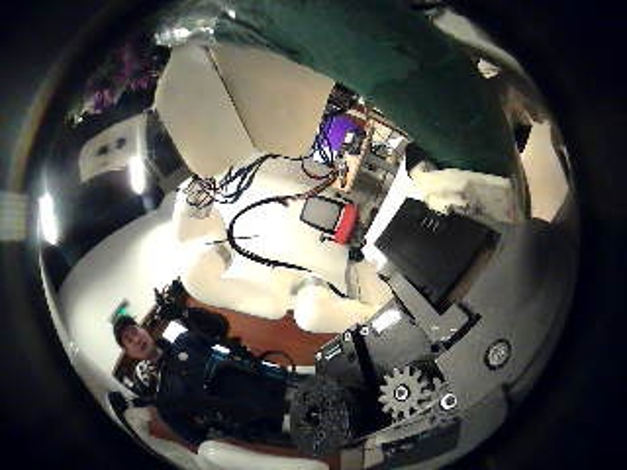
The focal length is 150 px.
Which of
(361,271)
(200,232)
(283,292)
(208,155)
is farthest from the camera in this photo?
(361,271)

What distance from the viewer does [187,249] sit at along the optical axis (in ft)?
0.96

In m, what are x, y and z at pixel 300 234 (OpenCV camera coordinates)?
(-0.144, 0.037, 2.392)

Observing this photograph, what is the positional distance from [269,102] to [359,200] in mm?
2468

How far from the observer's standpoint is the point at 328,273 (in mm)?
2295

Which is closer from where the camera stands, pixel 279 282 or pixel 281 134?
pixel 281 134

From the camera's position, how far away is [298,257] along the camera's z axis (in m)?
2.27

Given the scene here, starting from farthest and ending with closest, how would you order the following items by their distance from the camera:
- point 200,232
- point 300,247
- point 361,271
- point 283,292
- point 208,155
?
1. point 300,247
2. point 361,271
3. point 283,292
4. point 200,232
5. point 208,155

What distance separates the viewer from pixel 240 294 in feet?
1.10

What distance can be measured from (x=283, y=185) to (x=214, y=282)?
2.30m

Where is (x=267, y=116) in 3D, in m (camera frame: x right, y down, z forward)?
(-0.025, -0.069, 0.072)

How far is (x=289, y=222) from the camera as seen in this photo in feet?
7.90

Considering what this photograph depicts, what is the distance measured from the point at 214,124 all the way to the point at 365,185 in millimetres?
2572

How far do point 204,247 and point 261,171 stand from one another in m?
2.48

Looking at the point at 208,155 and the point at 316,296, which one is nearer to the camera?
the point at 208,155

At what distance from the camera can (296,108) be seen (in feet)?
0.24

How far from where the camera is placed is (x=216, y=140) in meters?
0.07

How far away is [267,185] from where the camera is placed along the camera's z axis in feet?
7.78

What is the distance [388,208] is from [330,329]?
507 millimetres

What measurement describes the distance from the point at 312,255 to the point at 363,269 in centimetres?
82.8

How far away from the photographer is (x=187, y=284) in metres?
0.27

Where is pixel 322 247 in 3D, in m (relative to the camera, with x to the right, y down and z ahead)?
(0.207, 0.262, 2.409)

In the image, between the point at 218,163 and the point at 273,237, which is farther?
the point at 273,237
